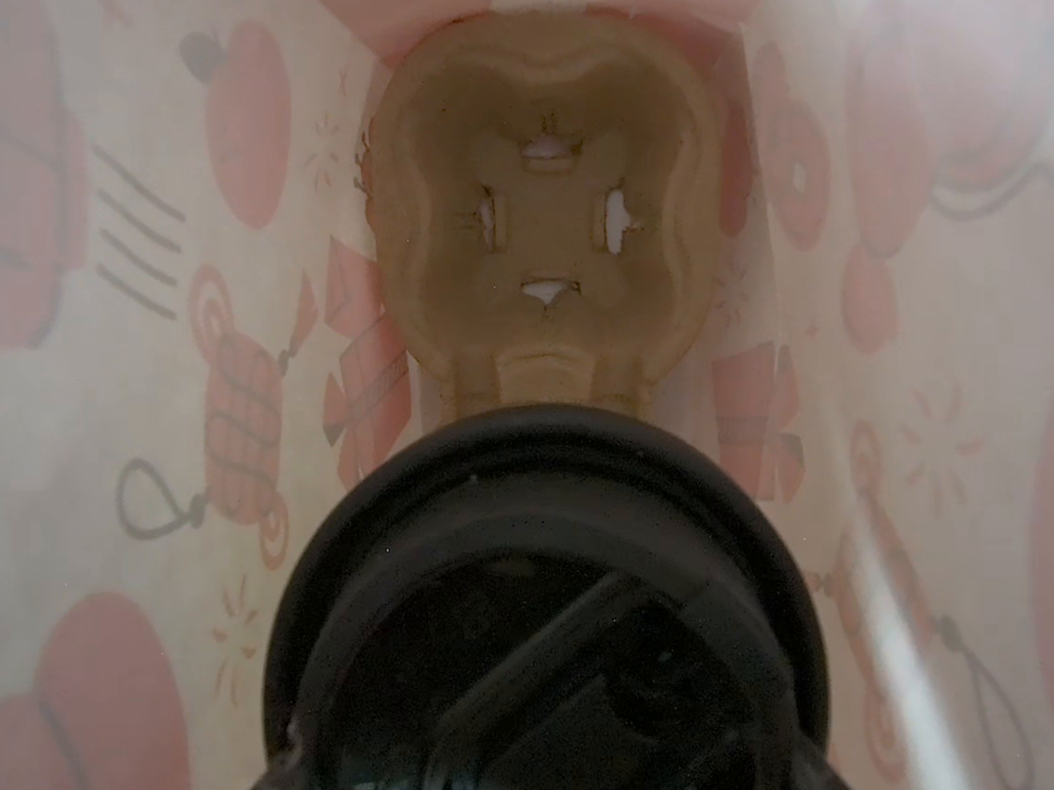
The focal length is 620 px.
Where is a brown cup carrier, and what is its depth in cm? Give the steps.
Pixel: (543, 138)
Edge pixels: (371, 220), (718, 211)
Span in pixels = sqrt((718 - 371)^2 + (220 - 211)^2) = 347 px
Real span ≈ 10.8 cm
Depth = focal length * real span / span in pixels = 620 * 10.8 / 347 = 19.3 cm
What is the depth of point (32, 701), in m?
0.071
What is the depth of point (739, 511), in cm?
9.1
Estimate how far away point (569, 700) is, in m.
0.083
